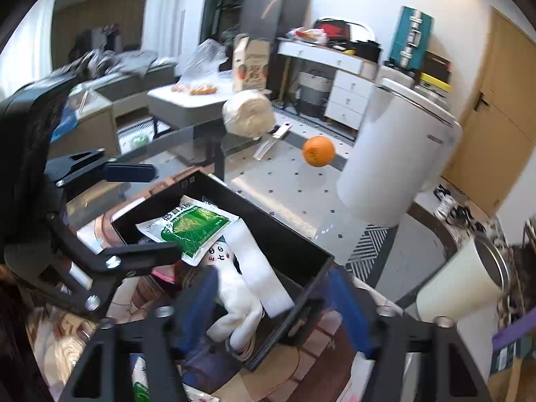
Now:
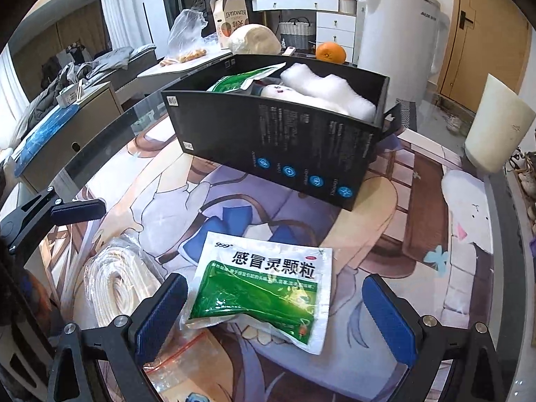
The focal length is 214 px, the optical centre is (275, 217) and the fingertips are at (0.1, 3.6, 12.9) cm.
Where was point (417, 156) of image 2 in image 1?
[341, 327]
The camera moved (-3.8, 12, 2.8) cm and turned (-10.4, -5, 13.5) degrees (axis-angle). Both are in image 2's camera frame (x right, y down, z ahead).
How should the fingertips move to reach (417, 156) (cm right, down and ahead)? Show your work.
Match in image 1: (341, 327)
Lens distortion: too large to triangulate
Estimated depth: about 19.1 cm
Right of the camera: about 15.7 cm
Down from the camera: about -6.7 cm
From the fingertips = (right, down, depth) - fingertips = (15.7, -6.7, 19.1) - (0.1, 3.6, 12.9) = (15.6, -10.3, 6.2) cm
Would closing now pinch that exact spot? no
